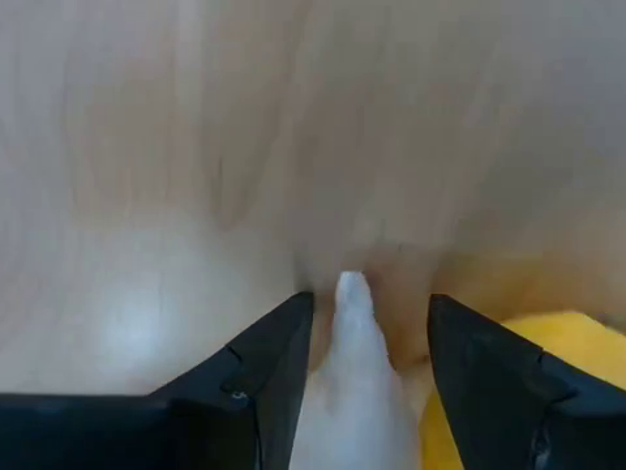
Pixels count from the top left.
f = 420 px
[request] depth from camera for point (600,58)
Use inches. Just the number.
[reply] 3.0
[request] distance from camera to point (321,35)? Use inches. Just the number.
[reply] 2.7
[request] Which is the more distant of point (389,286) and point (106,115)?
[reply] point (389,286)
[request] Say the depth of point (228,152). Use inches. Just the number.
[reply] 3.1
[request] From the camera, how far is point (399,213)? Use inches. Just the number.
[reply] 3.6
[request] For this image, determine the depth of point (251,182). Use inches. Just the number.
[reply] 3.3
